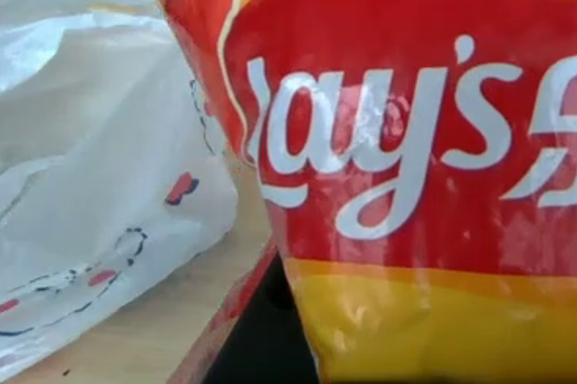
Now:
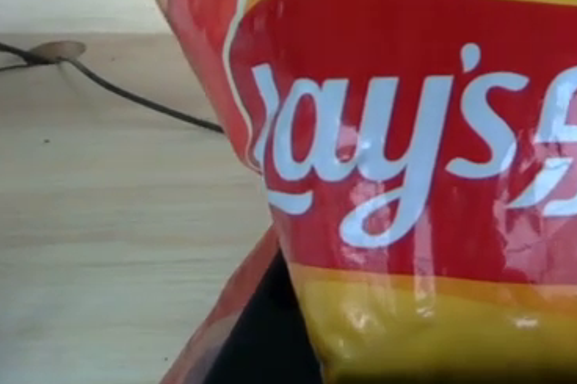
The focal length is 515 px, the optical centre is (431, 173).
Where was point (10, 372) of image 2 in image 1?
[252, 252]
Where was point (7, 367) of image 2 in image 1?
[250, 249]
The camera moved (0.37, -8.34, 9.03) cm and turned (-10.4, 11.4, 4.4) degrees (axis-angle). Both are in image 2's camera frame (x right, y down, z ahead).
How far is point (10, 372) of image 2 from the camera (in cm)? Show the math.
Match in image 1: (252, 252)
Lens distortion: too large to triangulate
Depth by eye ≈ 22.2 cm
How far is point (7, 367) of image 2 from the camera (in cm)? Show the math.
Match in image 1: (250, 249)
Lens distortion: too large to triangulate
Depth by eye ≈ 22.4 cm
